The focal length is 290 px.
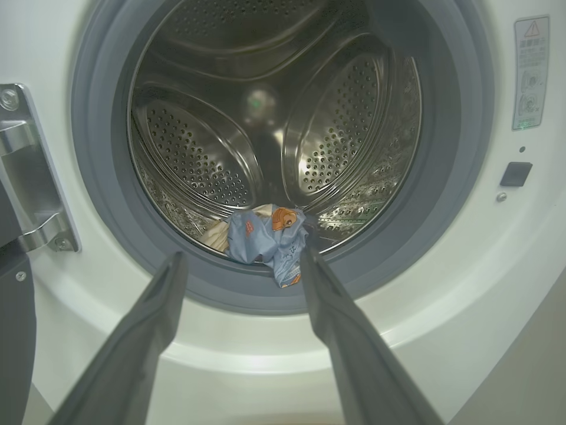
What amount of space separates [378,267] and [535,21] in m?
0.225

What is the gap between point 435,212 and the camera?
0.907 feet

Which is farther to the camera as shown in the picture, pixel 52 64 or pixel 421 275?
pixel 421 275

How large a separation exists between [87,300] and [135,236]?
93 mm

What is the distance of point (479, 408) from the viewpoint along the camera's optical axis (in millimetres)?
533

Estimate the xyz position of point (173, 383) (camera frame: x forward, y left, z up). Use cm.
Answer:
(32.3, 13.1, -20.7)

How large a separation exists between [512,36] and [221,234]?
323 mm

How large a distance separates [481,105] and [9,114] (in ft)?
1.144

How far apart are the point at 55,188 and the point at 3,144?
0.050 meters

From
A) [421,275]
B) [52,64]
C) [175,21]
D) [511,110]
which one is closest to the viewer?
[52,64]

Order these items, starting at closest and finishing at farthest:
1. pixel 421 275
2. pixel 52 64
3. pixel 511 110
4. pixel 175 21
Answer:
pixel 52 64, pixel 511 110, pixel 421 275, pixel 175 21

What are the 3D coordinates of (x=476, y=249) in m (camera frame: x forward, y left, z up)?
(0.304, -0.196, -0.038)

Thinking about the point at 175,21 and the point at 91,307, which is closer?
the point at 91,307

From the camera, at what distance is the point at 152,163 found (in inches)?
22.99

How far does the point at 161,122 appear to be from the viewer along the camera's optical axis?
55.3cm

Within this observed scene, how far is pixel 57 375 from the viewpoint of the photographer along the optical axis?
0.297 metres

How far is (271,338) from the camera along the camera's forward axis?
331 mm

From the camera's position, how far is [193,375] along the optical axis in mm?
320

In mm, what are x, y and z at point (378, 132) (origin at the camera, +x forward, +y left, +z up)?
(585, -186, 155)

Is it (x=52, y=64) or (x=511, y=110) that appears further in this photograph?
(x=511, y=110)

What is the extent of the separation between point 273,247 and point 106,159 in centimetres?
19.7

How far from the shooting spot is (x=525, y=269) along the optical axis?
11.90 inches

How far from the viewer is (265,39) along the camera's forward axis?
0.499 metres
